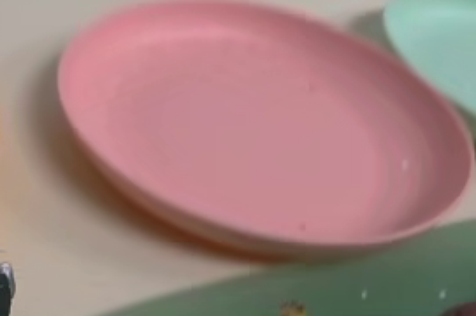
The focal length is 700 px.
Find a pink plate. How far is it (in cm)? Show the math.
Pixel: (257, 127)
Edges: (60, 62), (460, 195)
Span in pixels = √((460 - 60)² + (195 - 62)²) = 422 px
Physical span ≈ 18.7 cm
Distance = focal length × physical span / span in pixels = 700 × 18.7 / 422 = 31.0 cm
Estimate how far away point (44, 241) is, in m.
0.259
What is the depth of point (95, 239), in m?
0.265
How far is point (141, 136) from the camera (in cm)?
30.9
